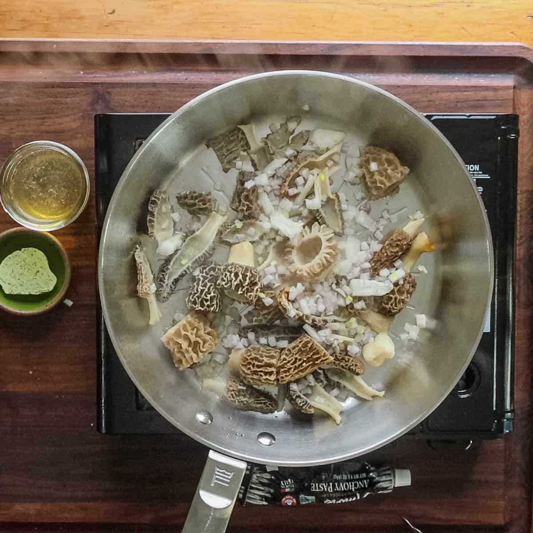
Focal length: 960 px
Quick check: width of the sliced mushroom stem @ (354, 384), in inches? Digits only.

0.5

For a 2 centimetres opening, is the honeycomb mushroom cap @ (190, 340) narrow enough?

no

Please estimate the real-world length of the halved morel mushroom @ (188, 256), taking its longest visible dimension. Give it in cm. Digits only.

8.2

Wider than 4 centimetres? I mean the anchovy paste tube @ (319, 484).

no

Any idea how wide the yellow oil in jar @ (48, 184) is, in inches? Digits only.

2.4

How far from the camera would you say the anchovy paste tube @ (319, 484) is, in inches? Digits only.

30.1

